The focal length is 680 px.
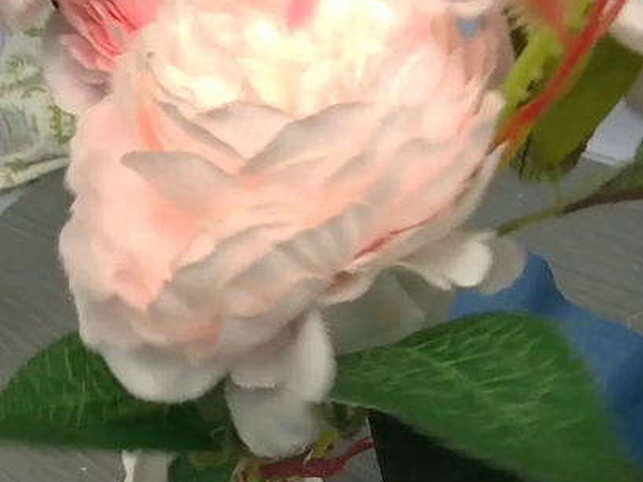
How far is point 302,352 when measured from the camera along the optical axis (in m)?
0.102

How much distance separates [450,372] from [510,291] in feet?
0.849

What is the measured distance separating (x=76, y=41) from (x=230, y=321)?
84mm

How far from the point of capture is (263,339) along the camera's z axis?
99mm

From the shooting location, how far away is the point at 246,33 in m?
0.103

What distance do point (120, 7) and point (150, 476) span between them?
0.540 feet

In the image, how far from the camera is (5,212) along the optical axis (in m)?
0.650

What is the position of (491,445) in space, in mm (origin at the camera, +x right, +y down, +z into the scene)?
(22, 27, 95)

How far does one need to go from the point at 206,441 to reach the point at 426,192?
0.061 meters

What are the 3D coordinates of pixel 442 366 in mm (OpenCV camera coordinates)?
(18, 19, 108)

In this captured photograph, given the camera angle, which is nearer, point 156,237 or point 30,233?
point 156,237

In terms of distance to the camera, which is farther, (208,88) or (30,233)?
(30,233)

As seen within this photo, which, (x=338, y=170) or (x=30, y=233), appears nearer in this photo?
(x=338, y=170)

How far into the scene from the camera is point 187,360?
0.098 metres

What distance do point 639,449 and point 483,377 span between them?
0.401m

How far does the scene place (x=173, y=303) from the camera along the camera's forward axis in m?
0.092

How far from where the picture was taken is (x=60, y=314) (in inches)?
22.10

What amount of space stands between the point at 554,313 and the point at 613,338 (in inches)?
1.71

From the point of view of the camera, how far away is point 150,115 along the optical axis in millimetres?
98

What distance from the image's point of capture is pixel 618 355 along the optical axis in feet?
1.288

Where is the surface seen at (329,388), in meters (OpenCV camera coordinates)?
(0.001, 0.022, 0.104)
